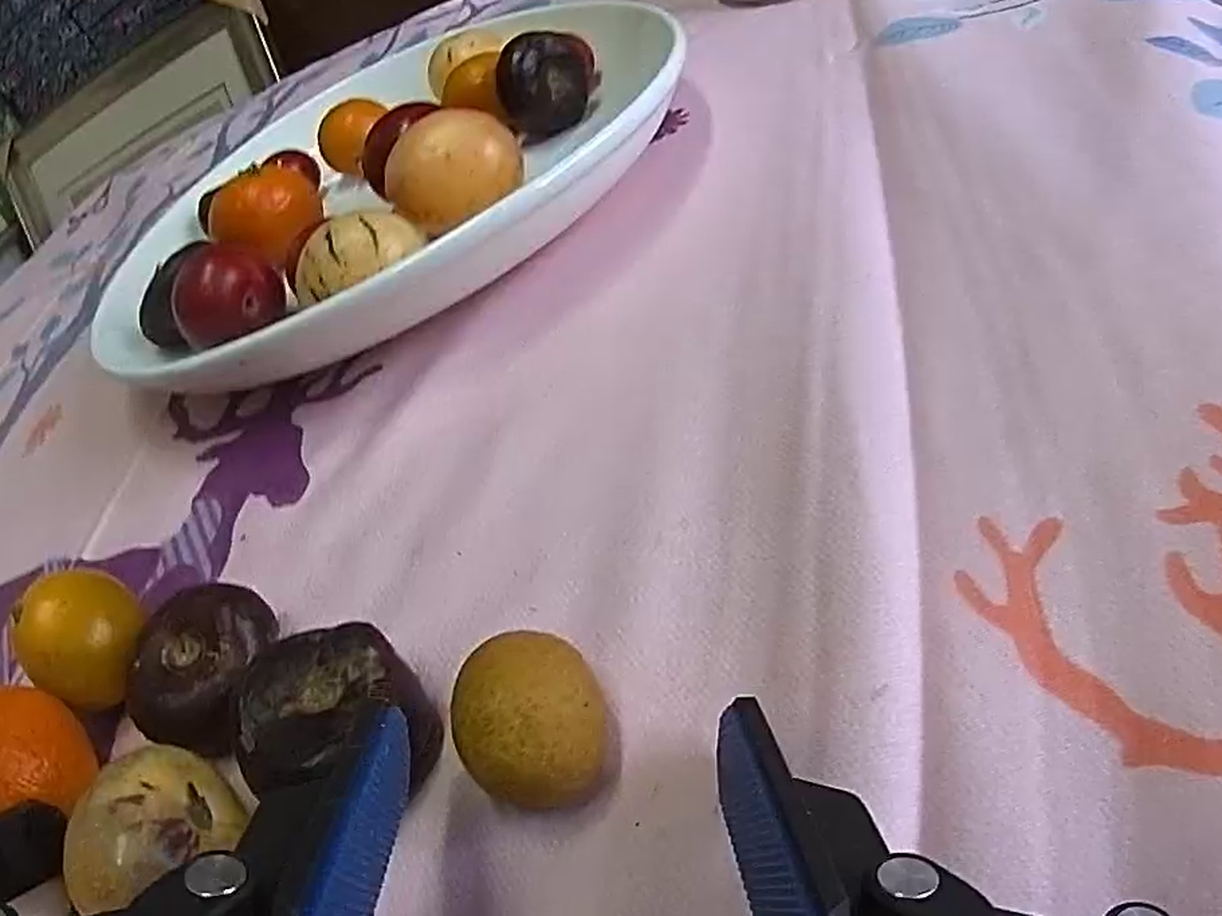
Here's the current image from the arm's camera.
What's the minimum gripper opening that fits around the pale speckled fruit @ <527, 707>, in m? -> 0.025 m
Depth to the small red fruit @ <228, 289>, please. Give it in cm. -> 24.3 cm
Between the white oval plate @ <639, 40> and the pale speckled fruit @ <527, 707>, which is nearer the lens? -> the pale speckled fruit
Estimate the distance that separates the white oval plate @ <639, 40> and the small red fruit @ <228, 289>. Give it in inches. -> 7.3 in
